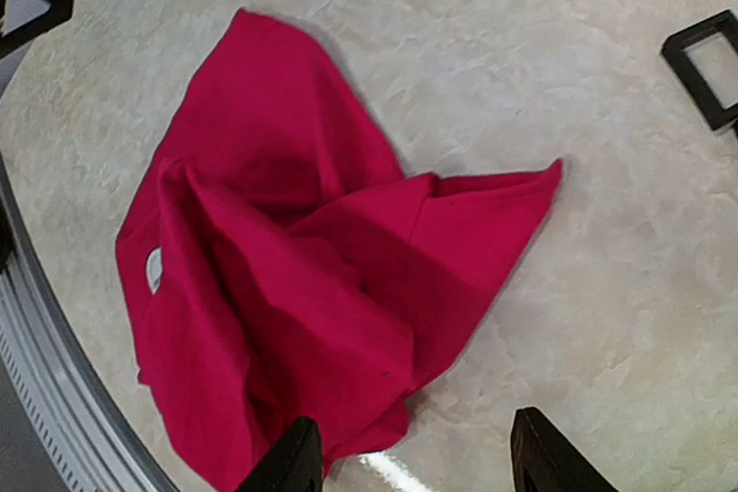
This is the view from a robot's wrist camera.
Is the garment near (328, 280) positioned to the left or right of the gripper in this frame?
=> left
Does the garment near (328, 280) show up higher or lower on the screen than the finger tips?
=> higher
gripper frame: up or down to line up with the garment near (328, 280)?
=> down
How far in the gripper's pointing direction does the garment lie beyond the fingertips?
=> approx. 10.5 centimetres
